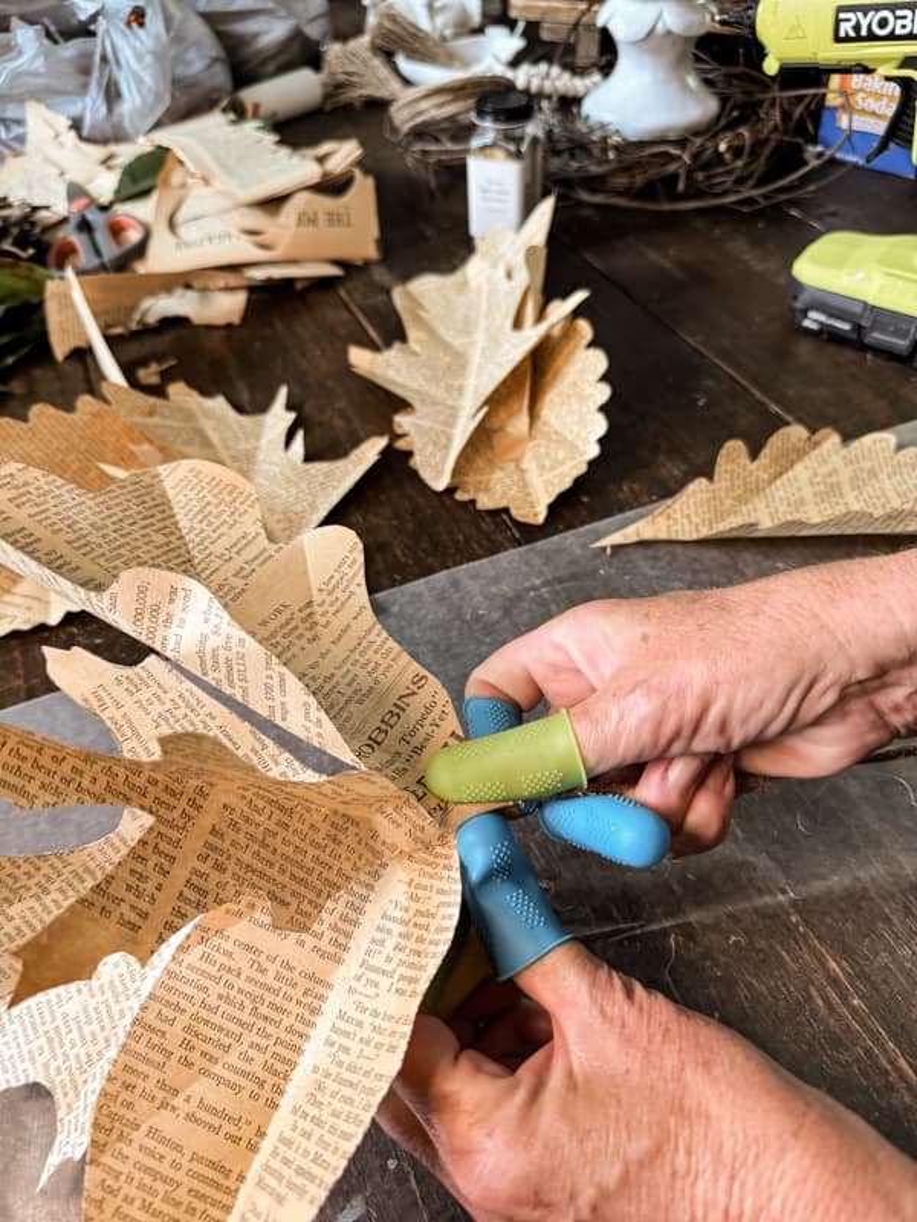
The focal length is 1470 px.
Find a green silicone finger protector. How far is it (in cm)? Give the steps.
Position in the image: (511, 764)
Edges: (425, 779), (578, 750)
Apparent size = √((578 − 425)² + (779 − 750)²) = 156 px
True size ≈ 5.2 cm
Distance from the camera = focal length × true size ÷ apparent size = 1470 × 5.2 ÷ 156 = 49.0 cm
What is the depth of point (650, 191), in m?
0.97
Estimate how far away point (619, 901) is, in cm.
54.8
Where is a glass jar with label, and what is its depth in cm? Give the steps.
Position in the image: (503, 162)
Edges: (494, 228), (511, 89)
Apparent size = √((511 − 494)² + (228 − 89)²) = 140 px
True size ≈ 8.2 cm
Distance from the camera = focal length × true size ÷ apparent size = 1470 × 8.2 ÷ 140 = 86.1 cm
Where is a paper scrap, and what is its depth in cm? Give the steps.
Position in the image: (471, 355)
Edges: (437, 489), (547, 199)
Apparent size = √((547 − 437)² + (489 − 199)²) = 310 px
True size ≈ 16.8 cm
Distance from the camera = focal length × true size ÷ apparent size = 1470 × 16.8 ÷ 310 = 79.7 cm
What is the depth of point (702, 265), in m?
0.90
